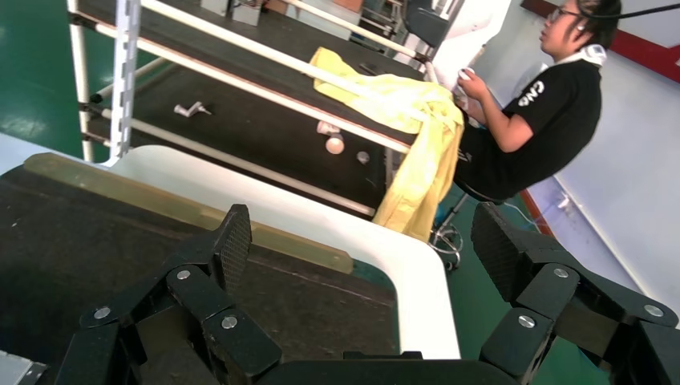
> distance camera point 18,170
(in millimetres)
422
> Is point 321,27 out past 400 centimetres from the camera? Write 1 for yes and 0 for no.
0
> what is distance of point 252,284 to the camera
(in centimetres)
45
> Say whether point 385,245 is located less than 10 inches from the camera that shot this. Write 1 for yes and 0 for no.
0
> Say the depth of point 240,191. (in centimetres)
61
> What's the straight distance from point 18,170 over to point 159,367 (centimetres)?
31
